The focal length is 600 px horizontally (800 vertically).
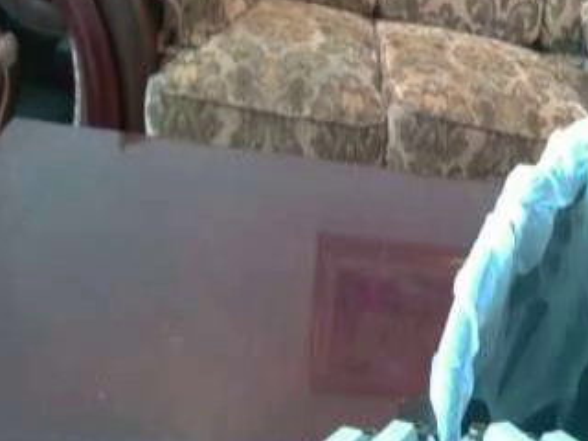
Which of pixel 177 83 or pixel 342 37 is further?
pixel 342 37

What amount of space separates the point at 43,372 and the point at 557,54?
166.6 centimetres

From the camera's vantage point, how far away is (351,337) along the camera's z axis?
0.666 m

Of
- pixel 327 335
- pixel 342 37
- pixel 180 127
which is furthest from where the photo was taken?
pixel 342 37

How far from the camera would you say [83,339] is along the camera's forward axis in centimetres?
63.7

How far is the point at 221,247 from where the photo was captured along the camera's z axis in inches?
30.76

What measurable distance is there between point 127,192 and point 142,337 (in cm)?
25.6

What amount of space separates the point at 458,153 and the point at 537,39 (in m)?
0.678

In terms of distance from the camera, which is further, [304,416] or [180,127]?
[180,127]

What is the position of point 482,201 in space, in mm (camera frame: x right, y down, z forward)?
(308, -24, 941)

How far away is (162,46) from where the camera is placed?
1439mm

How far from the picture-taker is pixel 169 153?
0.956 m

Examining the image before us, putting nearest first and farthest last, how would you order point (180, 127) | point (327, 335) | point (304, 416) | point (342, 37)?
point (304, 416) → point (327, 335) → point (180, 127) → point (342, 37)

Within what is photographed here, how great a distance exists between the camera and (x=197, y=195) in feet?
2.864

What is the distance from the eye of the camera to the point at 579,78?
158.9cm

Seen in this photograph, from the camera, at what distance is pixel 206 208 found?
33.33 inches

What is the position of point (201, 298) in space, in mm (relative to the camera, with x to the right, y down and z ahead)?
(-99, 65, 697)

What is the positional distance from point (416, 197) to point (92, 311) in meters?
0.485

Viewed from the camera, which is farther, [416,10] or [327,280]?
[416,10]

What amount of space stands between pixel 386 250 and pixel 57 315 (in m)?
0.390

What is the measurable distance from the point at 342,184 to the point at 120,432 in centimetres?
48.1

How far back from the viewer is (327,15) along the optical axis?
1.710 meters

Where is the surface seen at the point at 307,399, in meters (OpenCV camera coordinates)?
(0.016, 0.131, 0.591)
